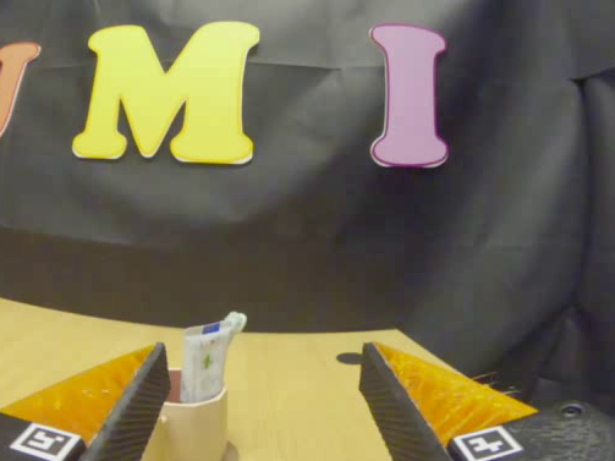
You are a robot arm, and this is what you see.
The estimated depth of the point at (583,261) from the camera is 682 mm.
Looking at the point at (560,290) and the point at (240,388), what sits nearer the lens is the point at (240,388).
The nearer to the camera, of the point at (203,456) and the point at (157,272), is the point at (203,456).
